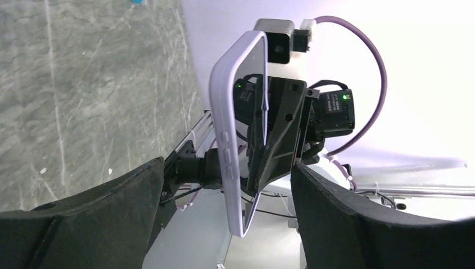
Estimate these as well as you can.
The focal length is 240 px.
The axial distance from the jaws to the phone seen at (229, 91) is 6mm.
